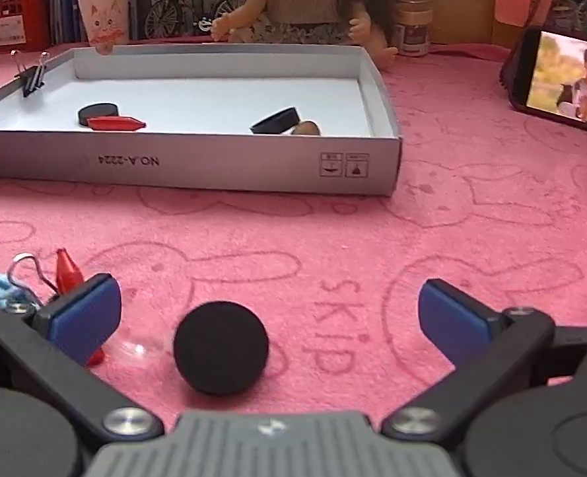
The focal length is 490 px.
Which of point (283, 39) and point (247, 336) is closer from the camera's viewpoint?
point (247, 336)

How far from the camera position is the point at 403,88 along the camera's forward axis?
1.469 feet

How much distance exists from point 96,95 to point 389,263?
0.328 metres

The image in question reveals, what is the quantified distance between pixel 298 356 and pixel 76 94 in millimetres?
362

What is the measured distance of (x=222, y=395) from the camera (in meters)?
0.160

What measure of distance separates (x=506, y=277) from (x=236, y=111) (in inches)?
9.89

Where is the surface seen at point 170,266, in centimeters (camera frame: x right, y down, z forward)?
(-5.6, 1.4, 22.2)

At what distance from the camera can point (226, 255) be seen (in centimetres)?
23.1

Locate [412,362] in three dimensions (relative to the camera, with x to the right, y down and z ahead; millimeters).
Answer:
(44, 47, 176)

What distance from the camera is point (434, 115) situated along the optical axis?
0.388m

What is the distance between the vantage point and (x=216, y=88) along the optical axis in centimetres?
43.0

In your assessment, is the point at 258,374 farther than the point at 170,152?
No

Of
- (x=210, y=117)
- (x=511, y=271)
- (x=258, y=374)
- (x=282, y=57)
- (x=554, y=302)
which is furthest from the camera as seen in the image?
(x=282, y=57)

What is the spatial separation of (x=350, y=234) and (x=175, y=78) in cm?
29.9

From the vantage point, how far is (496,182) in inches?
11.41

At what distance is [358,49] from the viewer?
440 mm

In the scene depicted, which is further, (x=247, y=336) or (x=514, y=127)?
(x=514, y=127)

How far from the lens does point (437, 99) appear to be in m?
0.424

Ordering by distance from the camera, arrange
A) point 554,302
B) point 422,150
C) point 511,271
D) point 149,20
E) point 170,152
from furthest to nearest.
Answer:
point 149,20, point 422,150, point 170,152, point 511,271, point 554,302

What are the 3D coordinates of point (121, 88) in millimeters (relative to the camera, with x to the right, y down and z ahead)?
(-164, -140, 433)

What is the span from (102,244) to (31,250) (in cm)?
3.9

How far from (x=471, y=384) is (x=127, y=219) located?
0.710 ft

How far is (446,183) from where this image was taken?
290mm
